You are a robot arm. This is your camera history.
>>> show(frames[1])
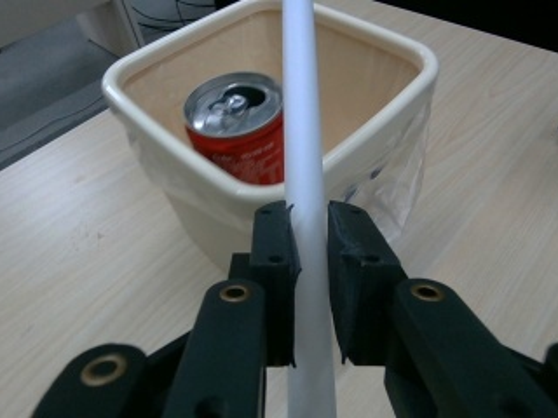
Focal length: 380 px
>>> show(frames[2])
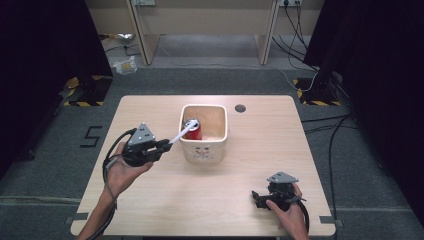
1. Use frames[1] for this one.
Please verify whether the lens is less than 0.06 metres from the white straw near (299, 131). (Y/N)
N
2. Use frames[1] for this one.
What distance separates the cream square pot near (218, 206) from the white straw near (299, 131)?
Approximately 0.083 metres
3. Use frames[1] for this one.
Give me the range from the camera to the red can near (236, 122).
Approximately 0.190 metres
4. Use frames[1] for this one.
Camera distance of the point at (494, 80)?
Approximately 0.438 metres
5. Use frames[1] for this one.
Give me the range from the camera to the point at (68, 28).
Approximately 1.975 metres
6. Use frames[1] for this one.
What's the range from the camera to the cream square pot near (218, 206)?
Approximately 0.188 metres
